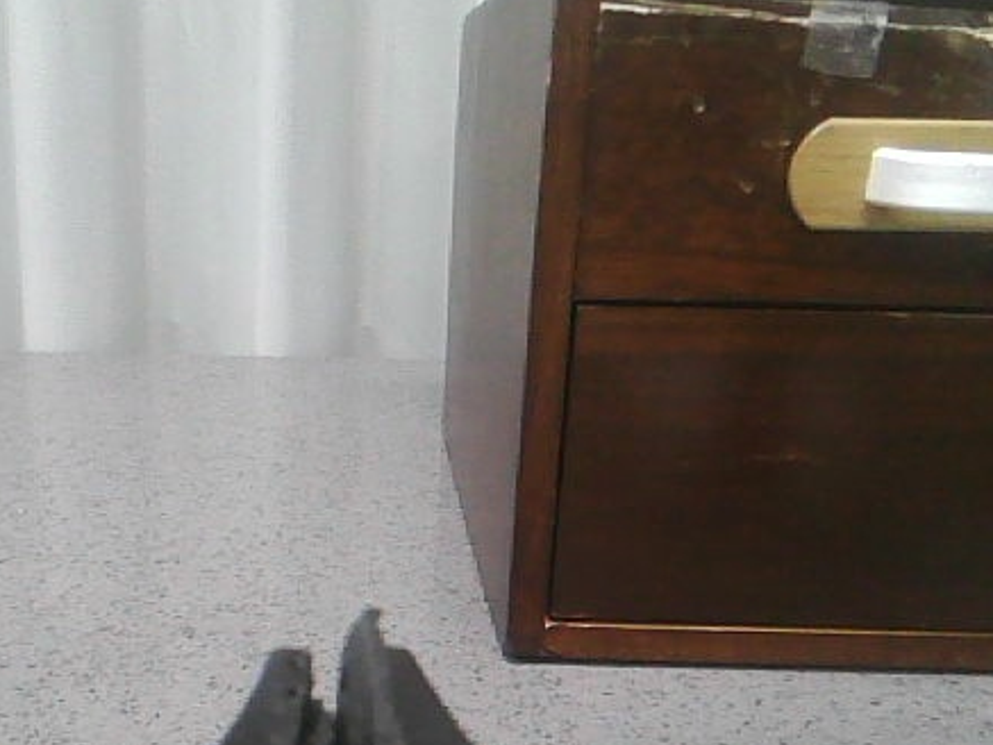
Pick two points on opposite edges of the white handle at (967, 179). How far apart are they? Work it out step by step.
Physical span: about 1.4 cm
Opposite edges: (966, 212), (969, 153)
Span in pixels = sqrt((969 - 966)^2 + (212 - 153)^2) = 59 px
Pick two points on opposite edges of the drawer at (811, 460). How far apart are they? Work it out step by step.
Physical span: about 9.9 cm
Opposite edges: (808, 627), (815, 312)
Span in pixels = sqrt((815 - 808)^2 + (627 - 312)^2) = 315 px
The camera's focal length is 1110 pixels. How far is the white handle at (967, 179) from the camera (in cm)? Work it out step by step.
Depth = focal length * physical span / span in pixels = 1110 * 1.4 / 59 = 26.3 cm
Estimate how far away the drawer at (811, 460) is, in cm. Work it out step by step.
Depth = focal length * physical span / span in pixels = 1110 * 9.9 / 315 = 34.9 cm
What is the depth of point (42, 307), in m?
0.76
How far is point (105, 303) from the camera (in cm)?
76.2
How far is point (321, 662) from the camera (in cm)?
35.4
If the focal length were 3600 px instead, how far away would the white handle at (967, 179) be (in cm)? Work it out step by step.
Depth = focal length * physical span / span in pixels = 3600 * 1.4 / 59 = 85.4 cm
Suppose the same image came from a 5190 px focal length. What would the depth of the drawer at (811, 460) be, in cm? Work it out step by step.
Depth = focal length * physical span / span in pixels = 5190 * 9.9 / 315 = 163.1 cm
